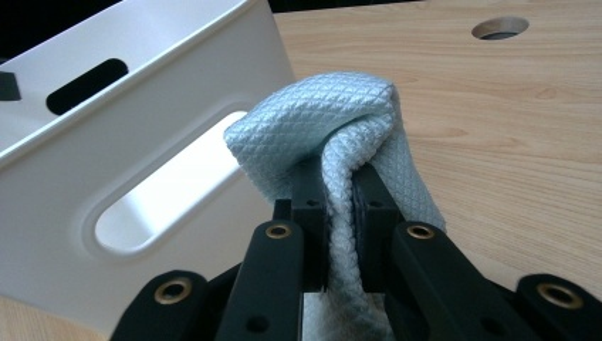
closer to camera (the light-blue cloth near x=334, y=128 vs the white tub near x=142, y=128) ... the light-blue cloth
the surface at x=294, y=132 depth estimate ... 9.2 cm
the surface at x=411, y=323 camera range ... 6.3 cm
